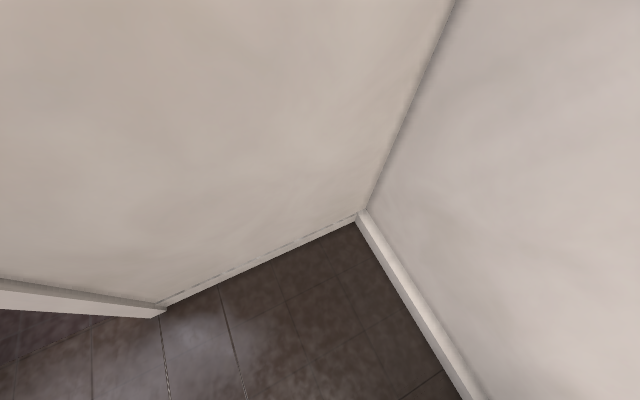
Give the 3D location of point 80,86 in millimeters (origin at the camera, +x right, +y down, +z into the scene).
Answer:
(-350, -166, 338)

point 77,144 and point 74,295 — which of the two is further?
point 74,295

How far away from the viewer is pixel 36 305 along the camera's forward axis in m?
0.66

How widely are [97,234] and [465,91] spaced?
0.98m

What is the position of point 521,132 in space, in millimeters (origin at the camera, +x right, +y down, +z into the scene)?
(423, -142, 485)

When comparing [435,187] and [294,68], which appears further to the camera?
[435,187]

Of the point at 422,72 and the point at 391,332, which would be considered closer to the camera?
the point at 422,72

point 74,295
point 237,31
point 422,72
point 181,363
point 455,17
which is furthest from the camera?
point 181,363

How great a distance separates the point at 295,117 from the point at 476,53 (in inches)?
16.74

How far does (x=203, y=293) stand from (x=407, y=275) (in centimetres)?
107.4

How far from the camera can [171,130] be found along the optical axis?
453 millimetres

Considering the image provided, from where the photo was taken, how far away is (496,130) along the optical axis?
52.9cm

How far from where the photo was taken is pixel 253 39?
38.9cm

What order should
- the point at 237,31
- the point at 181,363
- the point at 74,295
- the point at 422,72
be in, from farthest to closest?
the point at 181,363 → the point at 74,295 → the point at 422,72 → the point at 237,31

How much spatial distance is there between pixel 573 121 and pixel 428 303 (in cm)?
95.6

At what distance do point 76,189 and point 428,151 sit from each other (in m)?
0.89

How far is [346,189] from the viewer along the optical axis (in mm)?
1041

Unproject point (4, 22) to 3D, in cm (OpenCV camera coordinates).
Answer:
(-35.9, -20.2, 26.3)

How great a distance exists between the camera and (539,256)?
0.55 metres

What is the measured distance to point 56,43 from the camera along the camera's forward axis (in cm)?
29.3

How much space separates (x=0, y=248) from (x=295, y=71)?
732 mm

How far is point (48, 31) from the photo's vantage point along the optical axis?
11.12 inches

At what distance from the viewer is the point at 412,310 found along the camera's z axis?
3.825ft
